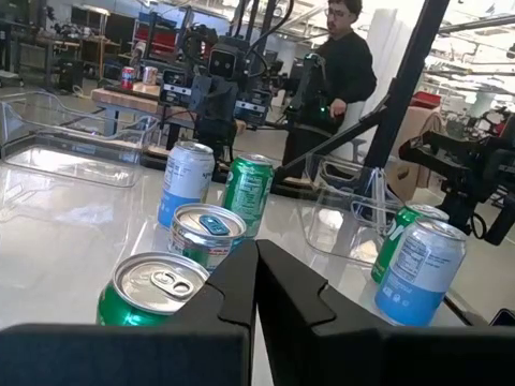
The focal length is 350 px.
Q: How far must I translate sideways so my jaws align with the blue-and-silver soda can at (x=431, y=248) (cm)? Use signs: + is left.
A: -21.0
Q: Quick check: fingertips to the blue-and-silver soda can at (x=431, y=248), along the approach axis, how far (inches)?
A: 9.3
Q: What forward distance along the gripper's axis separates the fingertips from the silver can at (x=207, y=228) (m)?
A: 0.117
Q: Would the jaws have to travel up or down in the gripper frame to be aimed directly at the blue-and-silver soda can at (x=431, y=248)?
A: down
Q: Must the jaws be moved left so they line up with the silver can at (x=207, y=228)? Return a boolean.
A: True
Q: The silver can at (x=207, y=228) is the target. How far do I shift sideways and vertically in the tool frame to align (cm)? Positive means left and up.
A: [2.4, -4.6]
